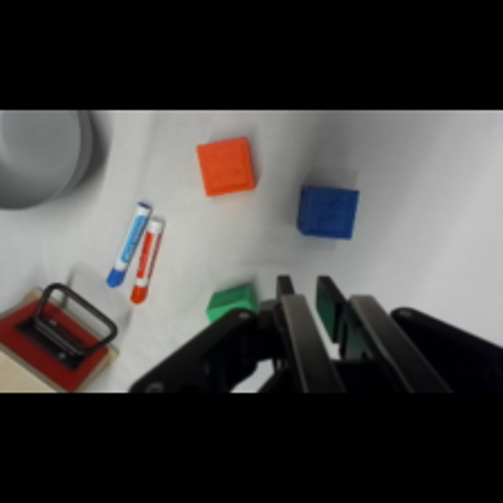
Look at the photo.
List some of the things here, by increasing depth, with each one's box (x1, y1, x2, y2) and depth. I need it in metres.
orange block: [198, 139, 256, 195]; 0.291 m
blue block: [299, 186, 359, 240]; 0.298 m
green block: [207, 285, 258, 323]; 0.333 m
gray bowl: [0, 110, 92, 209]; 0.335 m
blue marker: [108, 202, 153, 287]; 0.340 m
red marker: [130, 220, 164, 305]; 0.342 m

